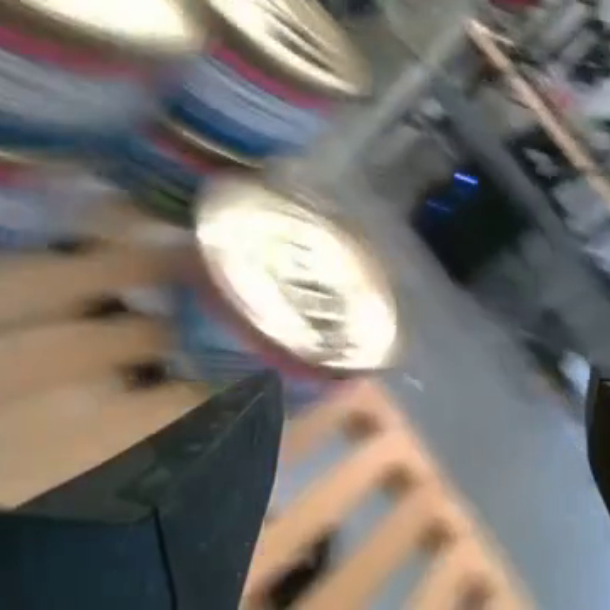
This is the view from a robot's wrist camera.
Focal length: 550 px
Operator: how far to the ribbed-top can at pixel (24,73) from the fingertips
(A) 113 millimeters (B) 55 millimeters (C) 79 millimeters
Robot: A
